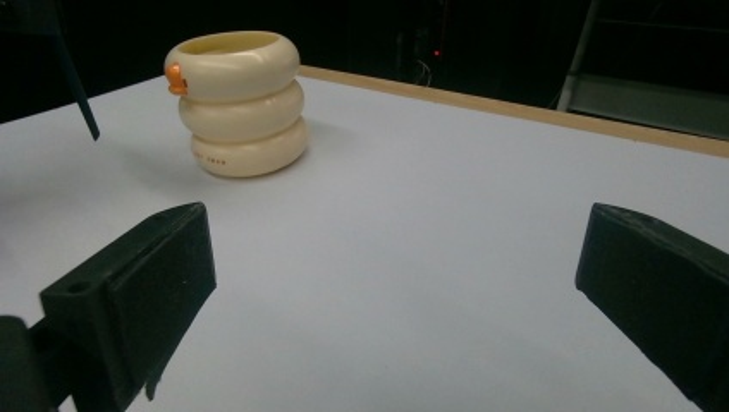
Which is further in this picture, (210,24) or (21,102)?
(210,24)

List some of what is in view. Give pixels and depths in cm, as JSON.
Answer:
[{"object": "holder", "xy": [241, 103], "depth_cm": 27.3}]

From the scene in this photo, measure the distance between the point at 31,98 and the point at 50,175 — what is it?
2.347 ft

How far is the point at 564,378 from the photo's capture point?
0.17 m

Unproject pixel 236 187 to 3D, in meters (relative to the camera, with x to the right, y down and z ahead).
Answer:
(-0.102, -0.014, 0.298)

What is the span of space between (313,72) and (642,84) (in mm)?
1327

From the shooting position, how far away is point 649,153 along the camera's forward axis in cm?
32.3

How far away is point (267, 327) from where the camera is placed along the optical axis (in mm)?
191

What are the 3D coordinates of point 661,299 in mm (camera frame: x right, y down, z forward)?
(56, 18, 70)

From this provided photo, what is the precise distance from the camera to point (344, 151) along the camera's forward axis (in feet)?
1.12

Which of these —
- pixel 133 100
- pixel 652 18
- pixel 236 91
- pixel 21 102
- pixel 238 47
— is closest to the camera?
pixel 236 91

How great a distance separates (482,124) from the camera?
0.38 m

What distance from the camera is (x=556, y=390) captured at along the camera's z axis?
161mm

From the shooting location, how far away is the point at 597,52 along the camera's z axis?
53.61 inches

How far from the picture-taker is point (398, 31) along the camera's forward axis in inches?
62.93

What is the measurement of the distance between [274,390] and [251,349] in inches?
1.00

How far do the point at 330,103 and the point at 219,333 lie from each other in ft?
1.03

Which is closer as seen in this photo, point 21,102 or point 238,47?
point 238,47
